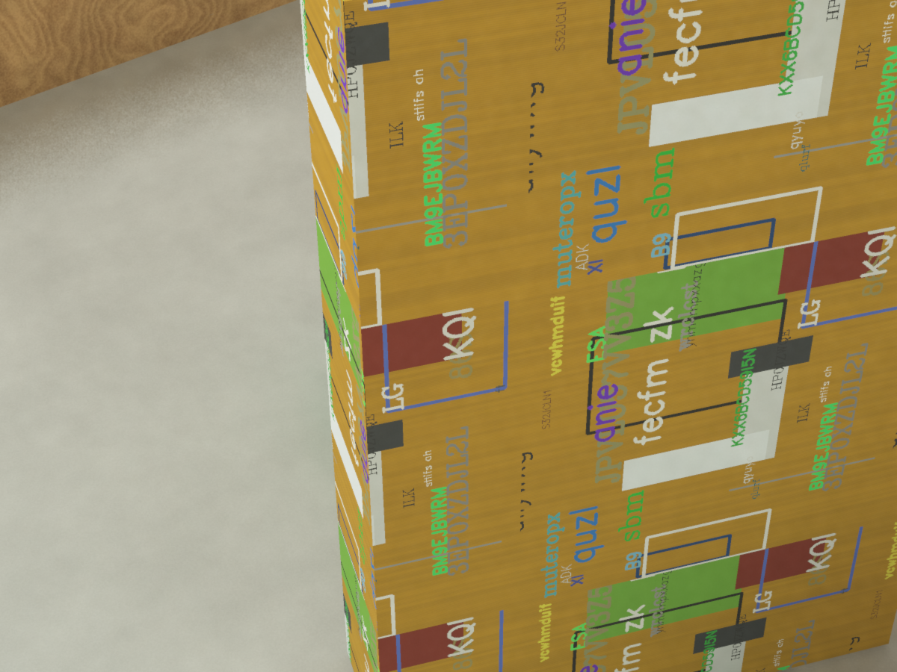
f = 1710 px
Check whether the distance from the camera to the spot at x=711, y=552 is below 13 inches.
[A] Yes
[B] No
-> [B] No
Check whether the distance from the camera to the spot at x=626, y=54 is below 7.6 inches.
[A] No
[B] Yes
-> [A] No
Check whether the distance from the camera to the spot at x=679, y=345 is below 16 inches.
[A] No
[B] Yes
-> [A] No
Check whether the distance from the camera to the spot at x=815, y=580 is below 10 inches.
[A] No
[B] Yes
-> [A] No
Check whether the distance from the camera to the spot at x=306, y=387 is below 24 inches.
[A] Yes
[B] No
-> [B] No
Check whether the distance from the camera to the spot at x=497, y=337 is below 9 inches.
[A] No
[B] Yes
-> [A] No
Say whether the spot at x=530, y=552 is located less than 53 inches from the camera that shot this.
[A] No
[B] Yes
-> [B] Yes
